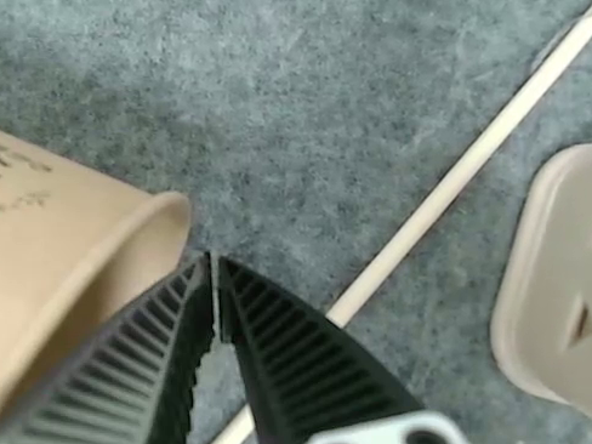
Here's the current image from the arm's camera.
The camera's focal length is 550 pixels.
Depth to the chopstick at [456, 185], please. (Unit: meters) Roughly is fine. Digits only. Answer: 0.16
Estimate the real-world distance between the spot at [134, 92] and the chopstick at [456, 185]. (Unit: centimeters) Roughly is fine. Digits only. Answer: 9
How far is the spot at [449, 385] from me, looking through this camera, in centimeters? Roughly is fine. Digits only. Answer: 17
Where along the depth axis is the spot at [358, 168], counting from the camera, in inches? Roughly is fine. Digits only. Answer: 6
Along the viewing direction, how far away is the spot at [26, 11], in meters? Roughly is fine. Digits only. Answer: 0.14
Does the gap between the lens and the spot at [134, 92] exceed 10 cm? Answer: yep
